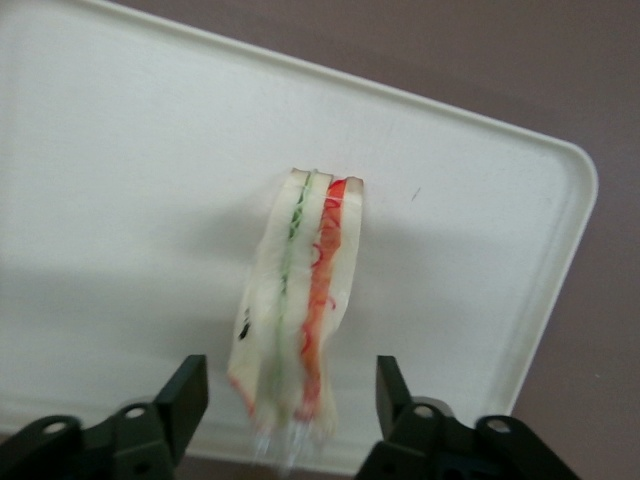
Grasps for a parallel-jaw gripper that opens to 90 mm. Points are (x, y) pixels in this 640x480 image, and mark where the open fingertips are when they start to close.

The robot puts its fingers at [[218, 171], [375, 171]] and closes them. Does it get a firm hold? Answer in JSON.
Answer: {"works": false, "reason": "slips"}

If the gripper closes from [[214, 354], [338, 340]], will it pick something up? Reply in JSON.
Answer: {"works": true}

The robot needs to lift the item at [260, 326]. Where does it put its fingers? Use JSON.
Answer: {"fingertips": [[223, 281], [358, 305]]}

